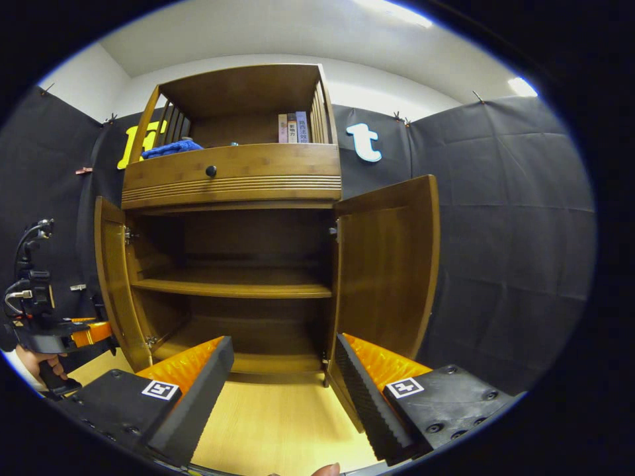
extra depth of the spot at [279, 237] over the blue cloth @ [171, 148]: 41.1 centimetres
the spot at [366, 223] z-depth: 33.6 centimetres
the drawer @ [234, 173] depth value: 42.0 centimetres
the spot at [366, 223] / the drawer @ [234, 173] distance: 30.3 centimetres
the spot at [279, 237] distance from the blue cloth @ [171, 148]: 54.4 centimetres
estimated depth of the spot at [169, 111]: 54.7 centimetres
front-most of the spot at [366, 211], the spot at [303, 172]: the spot at [366, 211]
